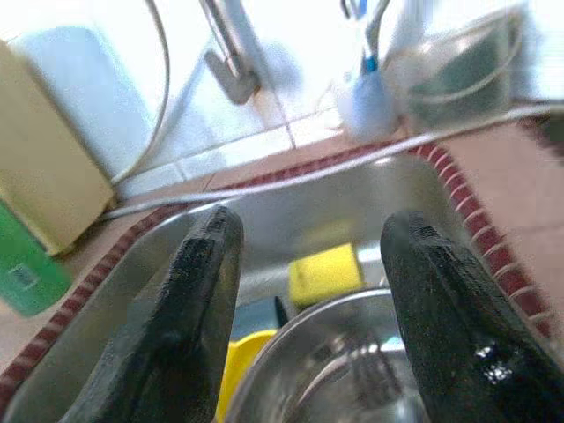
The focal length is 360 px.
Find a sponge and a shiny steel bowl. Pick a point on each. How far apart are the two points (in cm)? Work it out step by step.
Sponge: pixel (328, 273), depth: about 45.8 cm
Shiny steel bowl: pixel (336, 366), depth: about 19.8 cm
Offset in the image plane: about 3.1 cm
Depth offset = 45.8 - 19.8 = 26.0 cm
Total distance = sqrt(offset in the image plane^2 + depth offset^2) = sqrt(3.1^2 + 26.0^2) = 26.2 cm
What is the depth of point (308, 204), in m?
0.452
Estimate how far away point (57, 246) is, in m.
0.448
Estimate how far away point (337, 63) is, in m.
0.449
